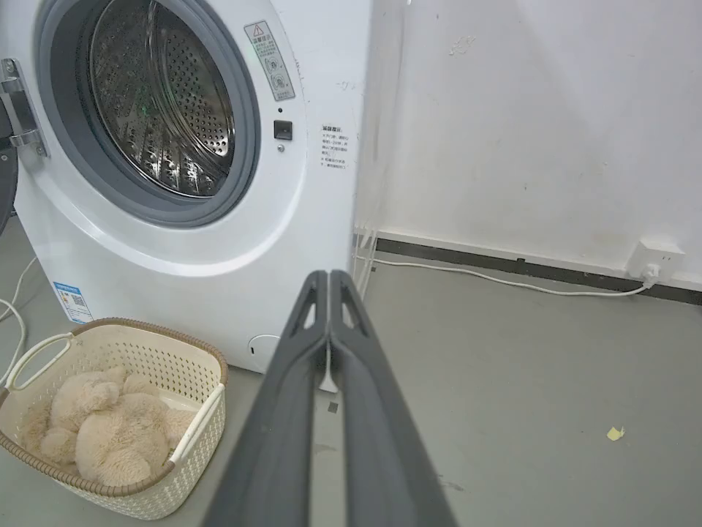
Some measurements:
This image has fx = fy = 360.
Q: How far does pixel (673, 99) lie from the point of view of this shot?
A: around 74.6 centimetres
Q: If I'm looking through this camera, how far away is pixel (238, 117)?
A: around 41.7 centimetres
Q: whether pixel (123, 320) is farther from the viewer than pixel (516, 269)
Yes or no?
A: no
